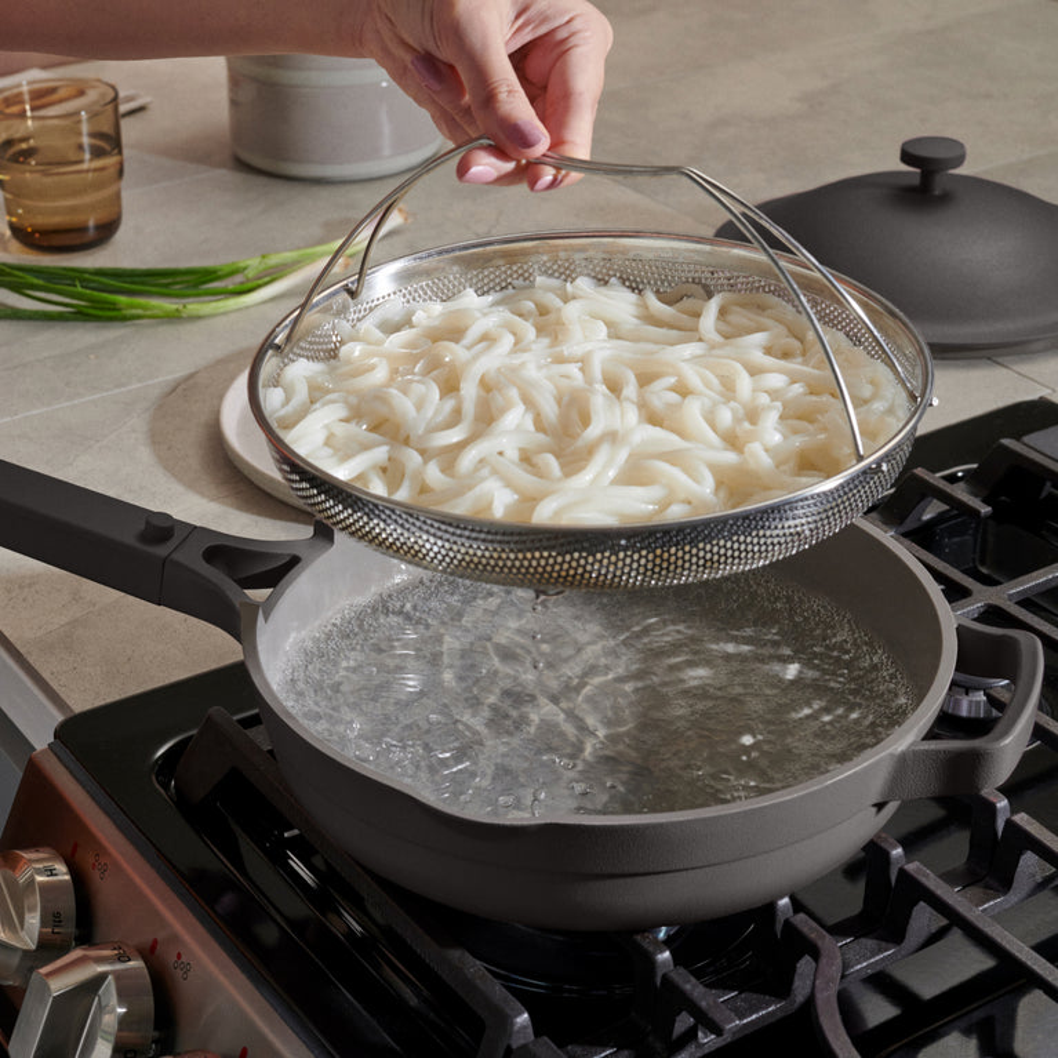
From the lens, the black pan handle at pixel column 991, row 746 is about 71 cm away.
